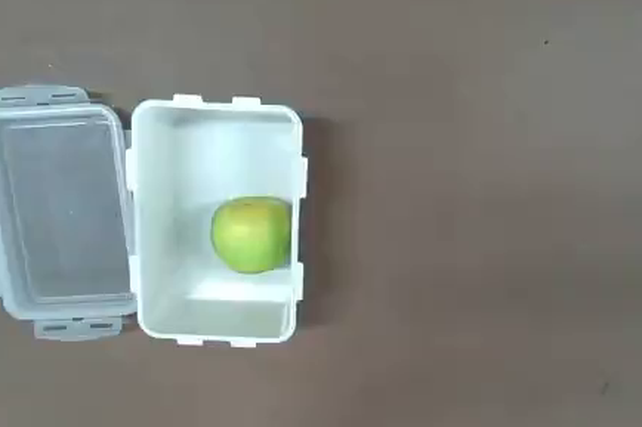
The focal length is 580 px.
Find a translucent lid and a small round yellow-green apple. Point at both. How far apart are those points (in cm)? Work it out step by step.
Translucent lid: at (49, 209), depth ≈ 61.9 cm
Small round yellow-green apple: at (253, 234), depth ≈ 51.9 cm
Difference across the image ≈ 24.0 cm
Depth difference = 61.9 - 51.9 = 10.0 cm
Total distance = √(difference across the image² + depth difference²) = √(24.0² + 10.0²) = 26.0 cm
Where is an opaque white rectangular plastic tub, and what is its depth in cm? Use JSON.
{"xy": [209, 155], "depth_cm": 60.6}
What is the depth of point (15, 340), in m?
0.651
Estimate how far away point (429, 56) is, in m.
0.586
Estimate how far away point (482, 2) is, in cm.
57.5
